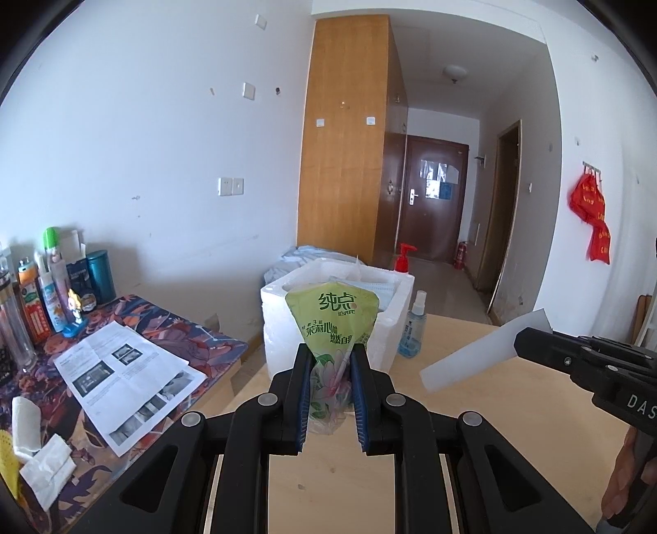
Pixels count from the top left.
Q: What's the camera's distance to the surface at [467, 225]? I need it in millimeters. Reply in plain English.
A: From the viewpoint of this photo, the surface at [467, 225] is 3625 millimeters away.
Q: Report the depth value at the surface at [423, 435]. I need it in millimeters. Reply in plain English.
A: The distance between the lens and the surface at [423, 435] is 62 millimeters.
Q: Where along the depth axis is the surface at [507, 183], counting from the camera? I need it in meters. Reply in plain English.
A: Measured from the camera, the surface at [507, 183] is 2.248 meters away.
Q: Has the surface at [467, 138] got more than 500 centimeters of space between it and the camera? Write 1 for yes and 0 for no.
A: 0
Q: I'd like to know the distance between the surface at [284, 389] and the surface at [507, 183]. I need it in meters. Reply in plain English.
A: The estimated distance from the surface at [507, 183] to the surface at [284, 389] is 3.261 meters.
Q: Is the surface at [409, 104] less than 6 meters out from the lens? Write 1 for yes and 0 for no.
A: 1
